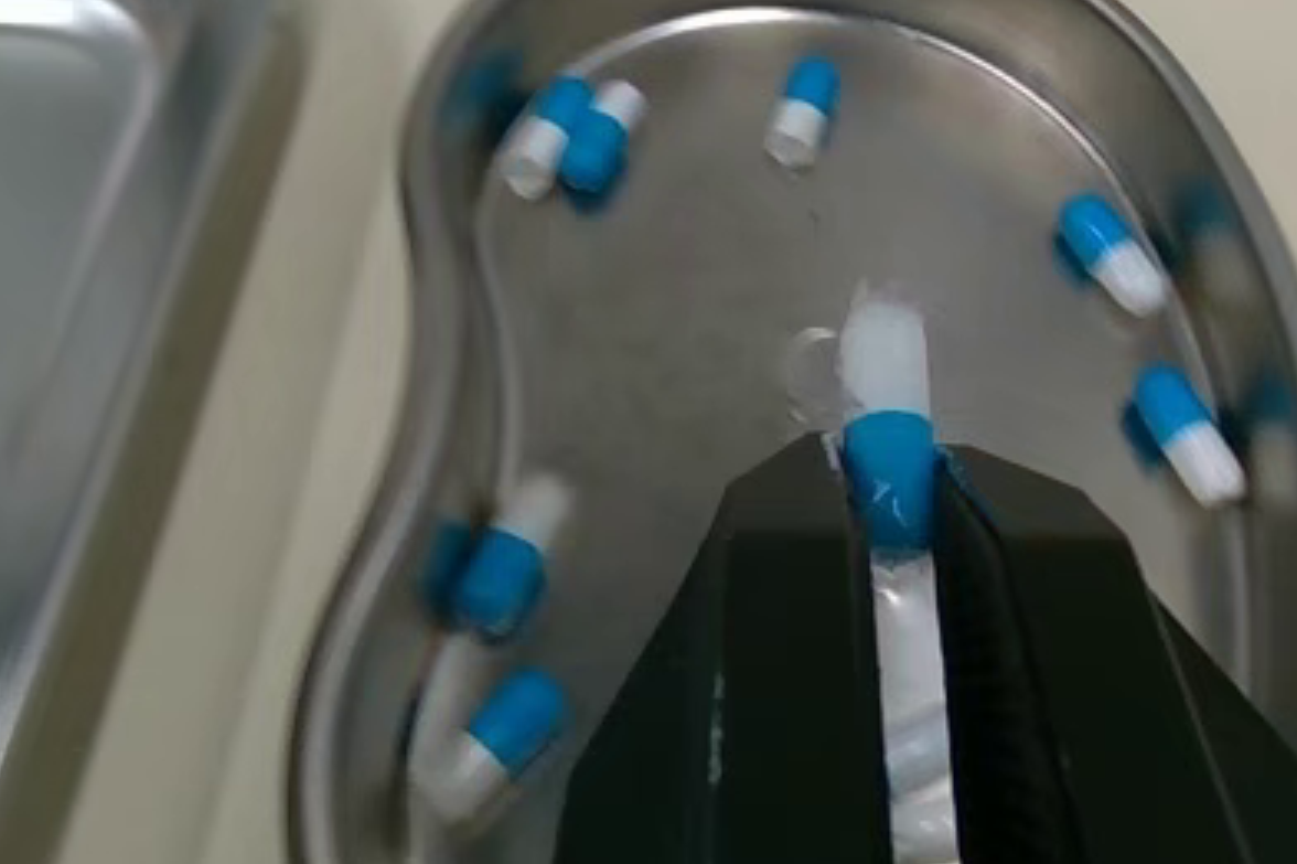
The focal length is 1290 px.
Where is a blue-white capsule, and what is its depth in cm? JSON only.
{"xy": [1179, 428], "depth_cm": 16.8}
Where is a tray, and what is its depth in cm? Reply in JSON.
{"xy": [623, 349], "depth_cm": 17.9}
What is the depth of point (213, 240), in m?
0.188
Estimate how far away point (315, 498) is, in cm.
16.7
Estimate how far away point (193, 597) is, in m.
0.159
